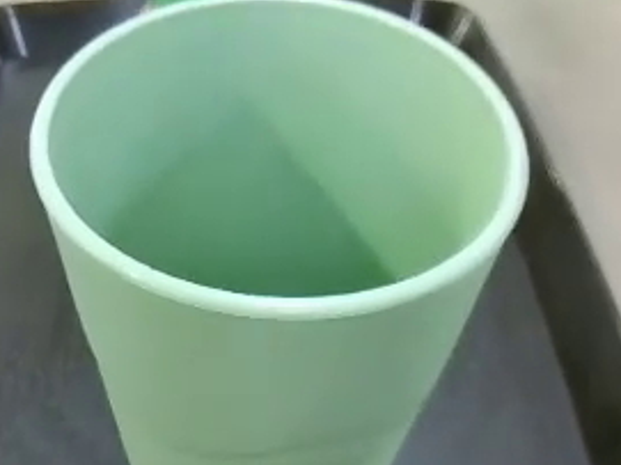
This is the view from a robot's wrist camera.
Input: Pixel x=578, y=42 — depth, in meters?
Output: 0.496 m
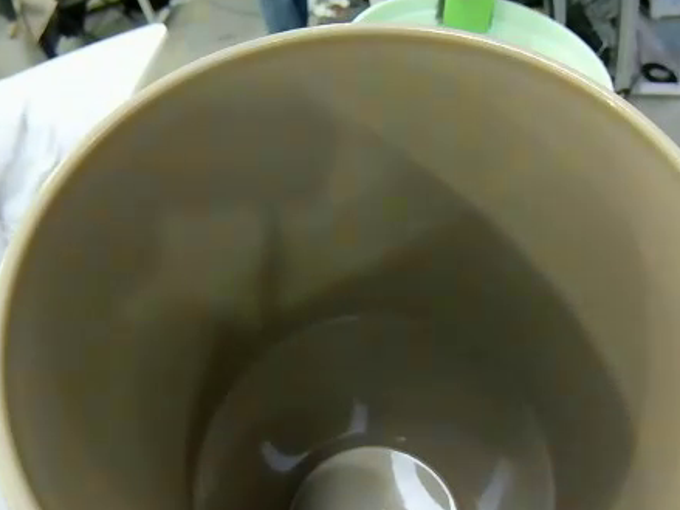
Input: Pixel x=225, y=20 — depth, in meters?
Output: 3.183 m
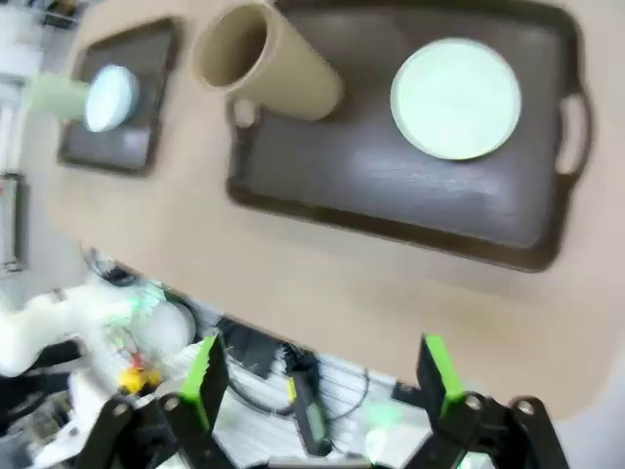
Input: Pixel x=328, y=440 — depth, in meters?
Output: 0.585 m
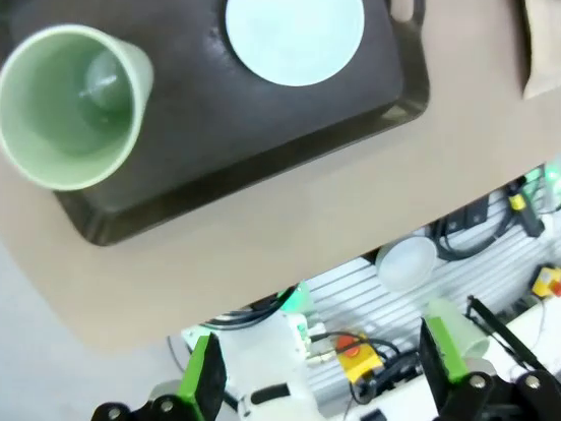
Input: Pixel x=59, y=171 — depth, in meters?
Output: 0.189 m
